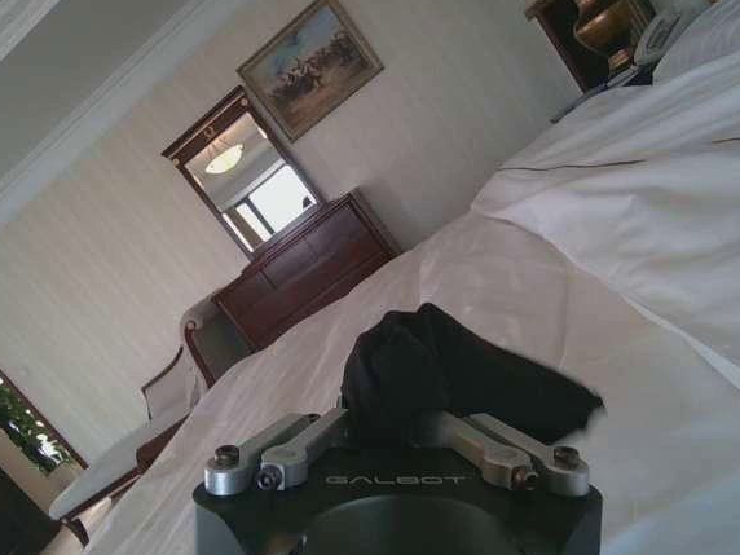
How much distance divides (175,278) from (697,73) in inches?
141.64

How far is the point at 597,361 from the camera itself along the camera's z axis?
19.24 inches

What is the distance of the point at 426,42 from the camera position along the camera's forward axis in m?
3.315

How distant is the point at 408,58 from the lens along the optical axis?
3.344 metres

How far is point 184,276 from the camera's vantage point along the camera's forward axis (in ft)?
12.314

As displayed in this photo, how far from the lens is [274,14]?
3.325 m

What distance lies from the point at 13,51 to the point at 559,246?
2936 mm

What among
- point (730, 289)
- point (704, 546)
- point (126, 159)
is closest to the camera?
point (704, 546)

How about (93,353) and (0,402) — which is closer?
(93,353)

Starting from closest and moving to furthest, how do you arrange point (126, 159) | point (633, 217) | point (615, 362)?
point (615, 362)
point (633, 217)
point (126, 159)

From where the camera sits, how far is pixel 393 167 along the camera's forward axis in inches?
137.83

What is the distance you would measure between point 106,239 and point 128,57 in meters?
1.301

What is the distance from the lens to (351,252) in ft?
10.416

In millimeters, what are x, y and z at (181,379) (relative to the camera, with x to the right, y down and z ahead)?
(-1426, 776, 3774)

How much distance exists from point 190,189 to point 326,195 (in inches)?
38.75

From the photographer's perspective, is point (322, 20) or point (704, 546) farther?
point (322, 20)

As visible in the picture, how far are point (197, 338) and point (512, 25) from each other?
2808 mm

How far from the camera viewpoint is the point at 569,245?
2.319ft

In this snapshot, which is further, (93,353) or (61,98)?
(93,353)

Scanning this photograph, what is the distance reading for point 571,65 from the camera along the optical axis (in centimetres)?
321.5

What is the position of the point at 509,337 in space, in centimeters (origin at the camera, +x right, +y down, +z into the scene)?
(17.5, 7.5, 64.2)

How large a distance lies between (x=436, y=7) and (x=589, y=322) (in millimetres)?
3224

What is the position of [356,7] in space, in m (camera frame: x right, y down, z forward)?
(-0.089, -1.747, 3.290)
